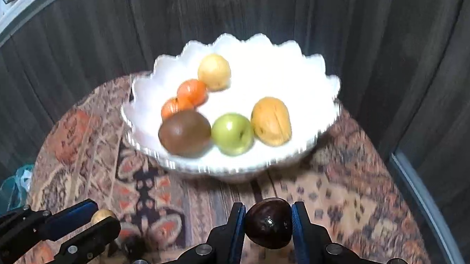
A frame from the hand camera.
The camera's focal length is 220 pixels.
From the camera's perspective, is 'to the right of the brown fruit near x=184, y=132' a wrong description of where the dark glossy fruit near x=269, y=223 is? No.
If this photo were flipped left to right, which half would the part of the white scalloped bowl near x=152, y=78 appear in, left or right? Right.
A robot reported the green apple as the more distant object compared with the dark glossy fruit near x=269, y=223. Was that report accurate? Yes.
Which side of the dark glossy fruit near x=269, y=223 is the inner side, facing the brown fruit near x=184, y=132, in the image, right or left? Left.
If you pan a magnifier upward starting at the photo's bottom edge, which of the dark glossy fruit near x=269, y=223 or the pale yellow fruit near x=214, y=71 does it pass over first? The dark glossy fruit.
